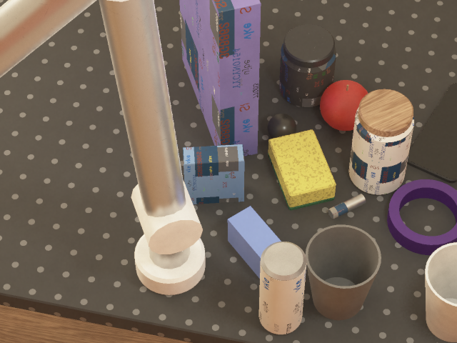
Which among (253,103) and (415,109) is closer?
(253,103)

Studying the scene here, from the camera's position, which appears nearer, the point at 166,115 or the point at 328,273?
the point at 166,115

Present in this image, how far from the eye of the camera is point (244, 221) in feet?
5.22

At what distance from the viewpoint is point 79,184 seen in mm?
1685

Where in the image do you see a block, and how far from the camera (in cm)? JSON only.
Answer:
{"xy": [250, 236], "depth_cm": 157.6}

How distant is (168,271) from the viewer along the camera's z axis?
61.55 inches

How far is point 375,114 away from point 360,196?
129 millimetres

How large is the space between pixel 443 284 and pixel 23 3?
2.147ft

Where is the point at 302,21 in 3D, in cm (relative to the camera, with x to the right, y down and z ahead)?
(10.8, -22.0, 185.8)

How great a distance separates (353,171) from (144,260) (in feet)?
0.99

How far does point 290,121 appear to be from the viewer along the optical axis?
1.70 metres

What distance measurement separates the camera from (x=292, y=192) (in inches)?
64.29

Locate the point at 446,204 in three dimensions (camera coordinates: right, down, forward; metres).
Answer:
(0.285, 0.043, 1.660)

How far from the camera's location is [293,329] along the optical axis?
5.066 feet

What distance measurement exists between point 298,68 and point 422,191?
0.760 ft

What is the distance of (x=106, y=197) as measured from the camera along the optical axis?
1.67 m

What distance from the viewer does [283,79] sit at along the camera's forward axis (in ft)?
5.71
